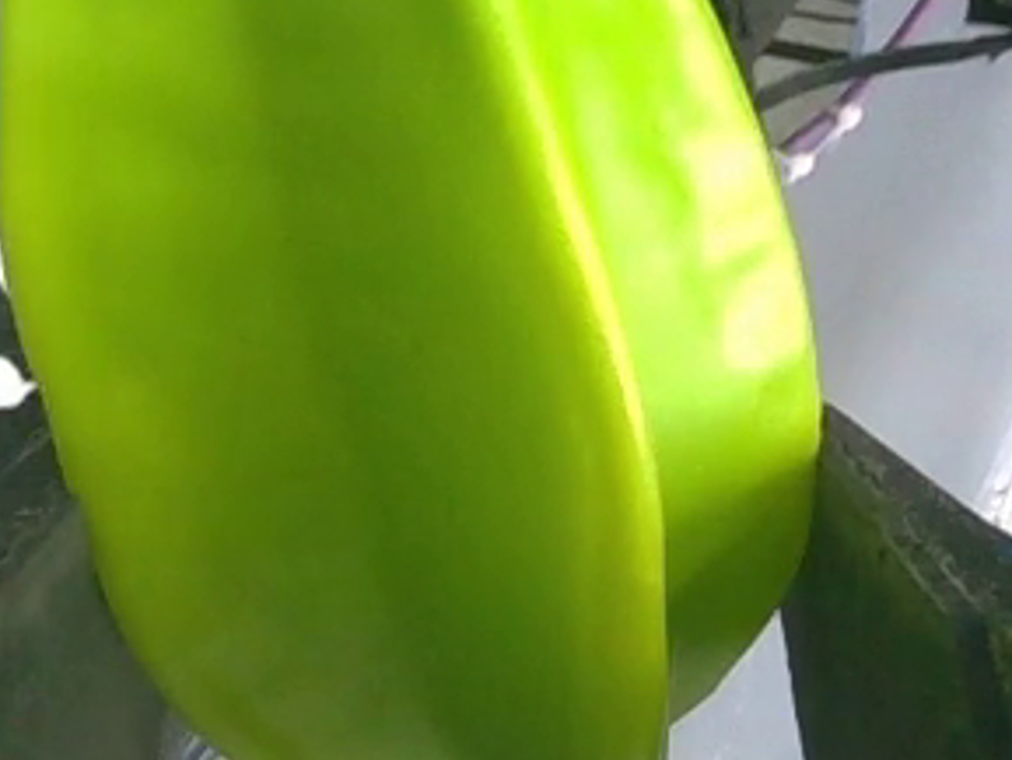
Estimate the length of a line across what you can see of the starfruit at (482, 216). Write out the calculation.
Real size ≈ 5.3 cm
Endpoints: (29, 355), (759, 132)
Apparent size = sqrt((759 - 29)^2 + (355 - 132)^2) = 763 px
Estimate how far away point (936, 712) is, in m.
0.09
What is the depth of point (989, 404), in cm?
82.7
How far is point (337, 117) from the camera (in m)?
0.10
